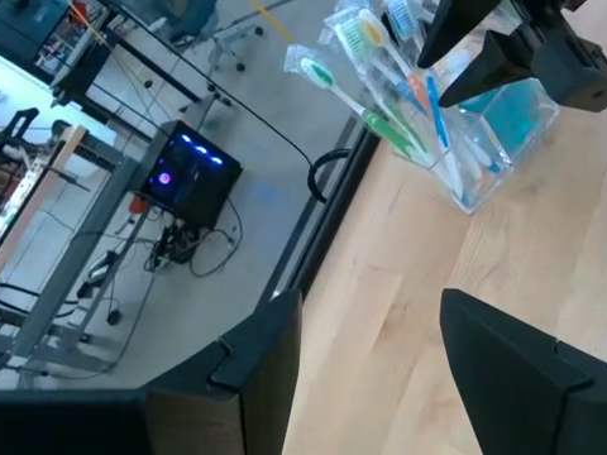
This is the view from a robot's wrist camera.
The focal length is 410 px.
Estimate the distance from the camera to the surface at (515, 201). [centimetres] No need to be exact. Leave out the unit.
Answer:
35
Which is closer to where the photo was taken from, the surface at (541, 322) or the surface at (541, 407)?
Answer:
surface at (541, 407)
How far back from the lens is the surface at (175, 76), in centimetres? No need to be exact. Leave out the unit.
Answer:
350
What is the distance between the camera and the surface at (533, 67), in centimetres? No need to be exact. Leave out the unit.
Answer:
22
How far away from the viewer does the surface at (323, 63) sit, in centimetres? No need to be exact. Leave out the unit.
Answer:
32
I'd like the distance from the camera to the surface at (357, 29). [centimetres] No need to be exact. Leave out the unit.
Answer:
31
